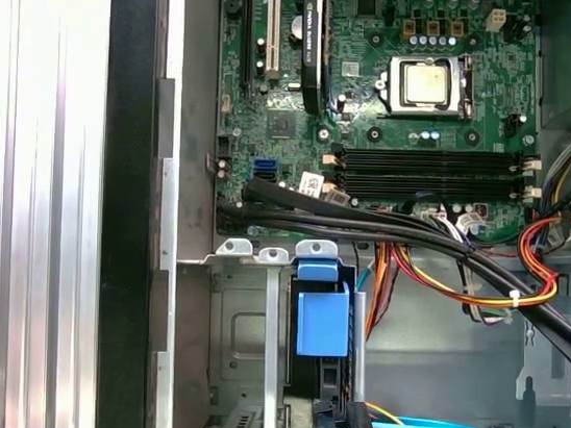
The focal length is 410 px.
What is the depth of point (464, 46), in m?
0.321
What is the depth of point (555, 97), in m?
0.311
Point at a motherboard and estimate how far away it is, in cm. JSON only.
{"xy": [358, 103], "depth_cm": 32.0}
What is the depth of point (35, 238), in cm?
32.6
